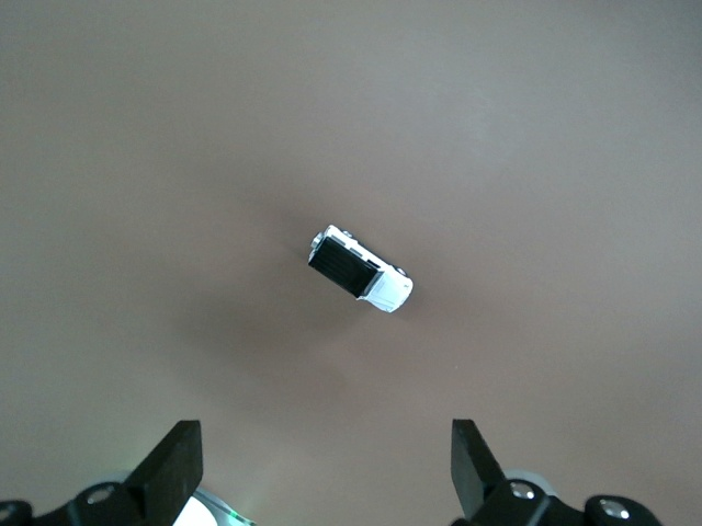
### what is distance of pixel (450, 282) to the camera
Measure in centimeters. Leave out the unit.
52.3

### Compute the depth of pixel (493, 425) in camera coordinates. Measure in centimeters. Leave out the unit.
56.4

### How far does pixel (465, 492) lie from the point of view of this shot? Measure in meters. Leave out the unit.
0.128

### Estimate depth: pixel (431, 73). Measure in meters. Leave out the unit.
0.465

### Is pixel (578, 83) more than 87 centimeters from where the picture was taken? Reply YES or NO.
NO

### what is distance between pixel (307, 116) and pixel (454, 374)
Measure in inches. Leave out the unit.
14.5

